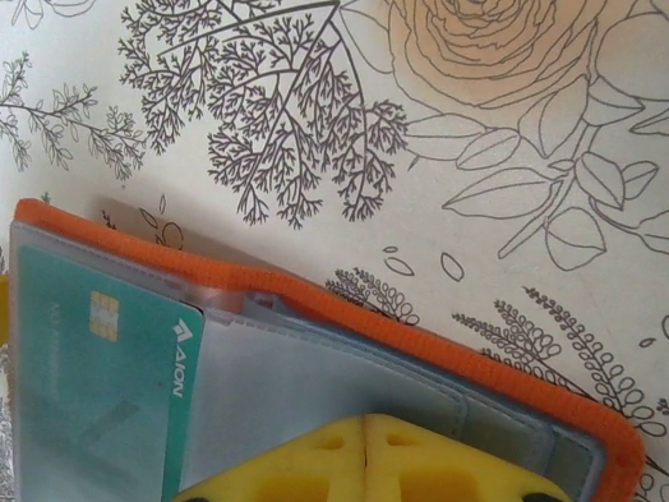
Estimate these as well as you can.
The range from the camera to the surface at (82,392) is twelve centimetres.
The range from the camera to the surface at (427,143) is nine centimetres.
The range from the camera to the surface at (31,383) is thirteen centimetres.
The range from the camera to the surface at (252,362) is ten centimetres.
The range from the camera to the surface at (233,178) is eleven centimetres.
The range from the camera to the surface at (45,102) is fifteen centimetres.
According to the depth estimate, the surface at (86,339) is twelve centimetres from the camera.
